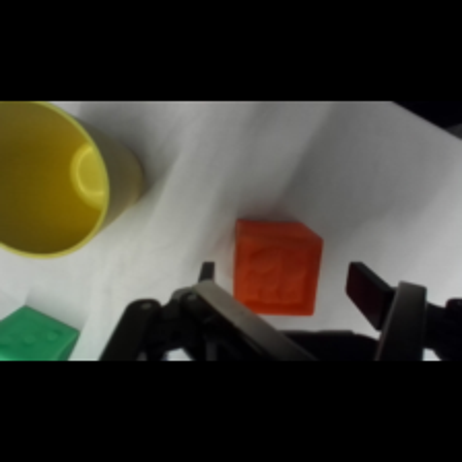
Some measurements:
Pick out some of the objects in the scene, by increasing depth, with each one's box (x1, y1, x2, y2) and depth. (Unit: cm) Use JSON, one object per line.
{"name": "red block", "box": [235, 221, 324, 316], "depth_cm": 16.1}
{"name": "yellow cup", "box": [0, 101, 142, 258], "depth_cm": 18.7}
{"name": "green block", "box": [0, 307, 78, 361], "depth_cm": 20.5}

